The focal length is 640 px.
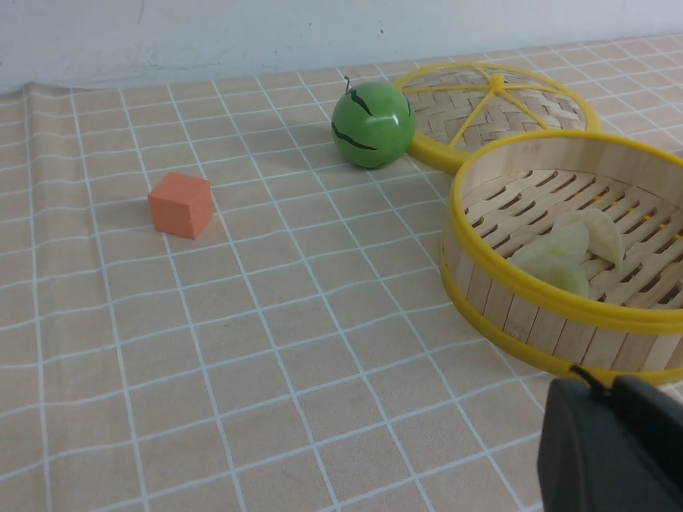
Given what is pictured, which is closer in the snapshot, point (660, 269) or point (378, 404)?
point (378, 404)

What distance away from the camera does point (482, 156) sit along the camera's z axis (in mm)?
517

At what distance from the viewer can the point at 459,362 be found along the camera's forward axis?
1.432 ft

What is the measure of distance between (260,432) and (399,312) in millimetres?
140

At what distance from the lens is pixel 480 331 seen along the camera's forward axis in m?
0.46

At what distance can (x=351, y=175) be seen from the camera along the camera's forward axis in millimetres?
600

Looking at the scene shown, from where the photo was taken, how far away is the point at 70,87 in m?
0.69

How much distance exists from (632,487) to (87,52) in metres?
0.70

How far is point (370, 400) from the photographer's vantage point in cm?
40.8

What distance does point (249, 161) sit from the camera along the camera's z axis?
60.5 cm

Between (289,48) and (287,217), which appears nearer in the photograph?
(287,217)

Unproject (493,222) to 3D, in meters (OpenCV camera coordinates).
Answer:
(0.121, -0.027, 0.509)

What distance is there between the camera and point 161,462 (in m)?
0.37

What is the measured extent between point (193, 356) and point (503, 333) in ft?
0.69

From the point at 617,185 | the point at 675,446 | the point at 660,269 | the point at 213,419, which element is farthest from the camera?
the point at 617,185

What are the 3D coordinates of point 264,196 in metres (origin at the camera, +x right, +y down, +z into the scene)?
(-0.068, -0.052, 0.565)

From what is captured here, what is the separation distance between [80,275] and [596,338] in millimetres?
359
